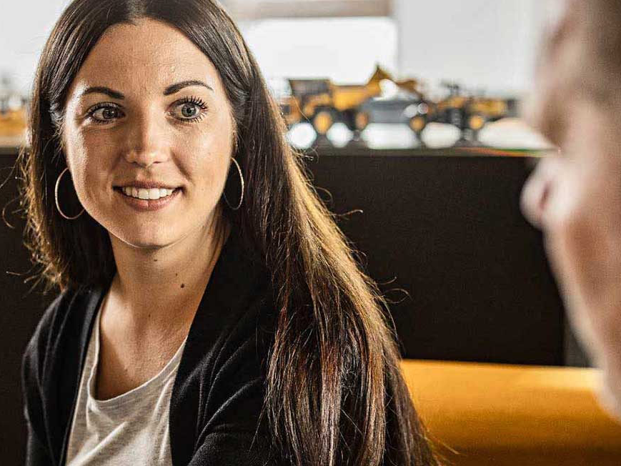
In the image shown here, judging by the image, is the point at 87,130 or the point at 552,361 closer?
the point at 87,130

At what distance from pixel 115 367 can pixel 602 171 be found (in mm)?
917

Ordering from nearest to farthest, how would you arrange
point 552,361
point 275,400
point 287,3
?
point 275,400, point 552,361, point 287,3

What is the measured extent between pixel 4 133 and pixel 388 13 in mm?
2308

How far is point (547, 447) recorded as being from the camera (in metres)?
1.42

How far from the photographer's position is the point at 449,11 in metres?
4.18

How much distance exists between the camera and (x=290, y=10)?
4296mm

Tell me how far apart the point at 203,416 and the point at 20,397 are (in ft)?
3.00

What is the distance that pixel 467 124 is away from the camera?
1.94 meters

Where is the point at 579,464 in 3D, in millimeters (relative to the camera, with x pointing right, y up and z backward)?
(305, -262, -1410)

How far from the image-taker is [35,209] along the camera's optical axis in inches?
56.0

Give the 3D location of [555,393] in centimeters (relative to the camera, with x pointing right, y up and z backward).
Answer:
(29, -19, -149)

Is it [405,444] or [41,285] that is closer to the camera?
[405,444]

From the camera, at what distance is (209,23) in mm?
1270

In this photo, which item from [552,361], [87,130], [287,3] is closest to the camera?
[87,130]

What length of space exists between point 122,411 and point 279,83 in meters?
0.90

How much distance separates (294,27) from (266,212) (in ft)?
10.2

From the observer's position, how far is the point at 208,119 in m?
1.26

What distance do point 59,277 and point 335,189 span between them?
55 centimetres

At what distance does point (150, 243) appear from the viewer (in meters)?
1.23

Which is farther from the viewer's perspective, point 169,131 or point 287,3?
point 287,3

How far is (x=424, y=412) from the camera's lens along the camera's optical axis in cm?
147

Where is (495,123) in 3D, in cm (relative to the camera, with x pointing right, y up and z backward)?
(30, 18, -202)
